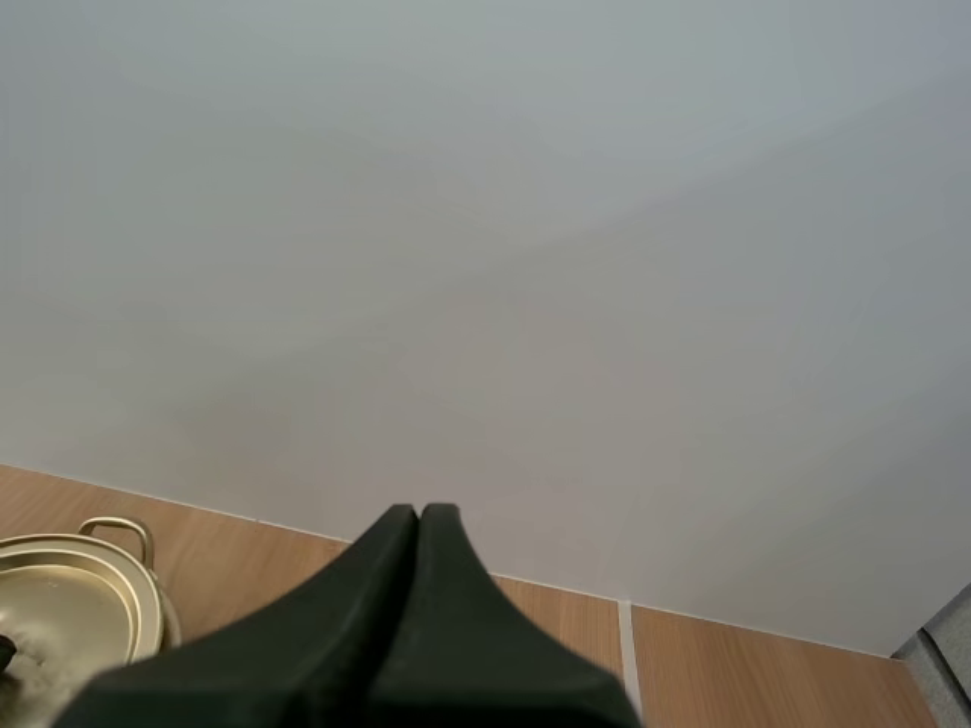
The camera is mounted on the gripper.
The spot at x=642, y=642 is 0.00 m above the tabletop.
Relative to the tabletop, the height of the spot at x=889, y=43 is 0.46 m.
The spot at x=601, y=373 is 0.24 m above the tabletop.
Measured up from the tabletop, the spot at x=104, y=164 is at 0.31 m.
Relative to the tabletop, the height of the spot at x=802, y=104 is 0.43 m.
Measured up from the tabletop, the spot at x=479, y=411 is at 0.19 m.
